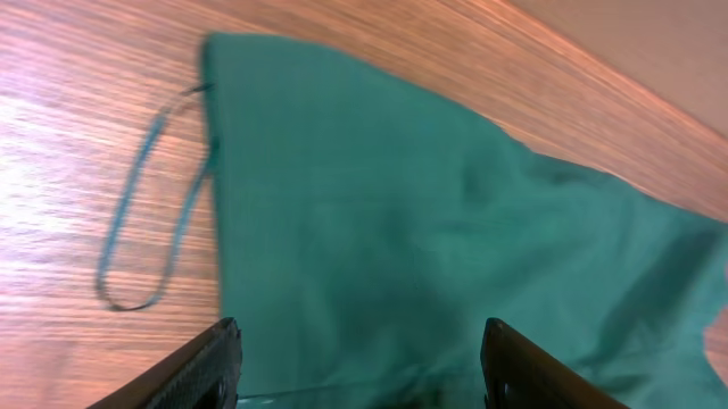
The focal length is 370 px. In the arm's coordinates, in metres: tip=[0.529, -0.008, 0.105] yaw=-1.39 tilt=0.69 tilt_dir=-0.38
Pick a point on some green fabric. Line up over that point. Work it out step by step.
Green fabric: pixel (407, 228)
Going straight down, the gripper lands at: (278, 288)
Offset right in the image ≈ 0.078 m
Offset up in the image ≈ 0.034 m
Image right, in the arm's axes = (cos(yaw), sin(yaw)) = (cos(-1.39), sin(-1.39)) = (0.180, -0.984)
Image up, in the arm's axes = (-sin(yaw), cos(yaw)) = (0.984, 0.180)
Move = offset right × image right + offset up × image up = 0.078 × (0.180, -0.984) + 0.034 × (0.984, 0.180) = (0.047, -0.071) m
Goal = tip + move = (0.529, -0.008) + (0.047, -0.071) = (0.576, -0.079) m
Length of the move = √(0.047² + (-0.071)²) = 0.085 m
Lined up to begin with (within 0.02 m)? 0.085 ≥ 0.02, so no
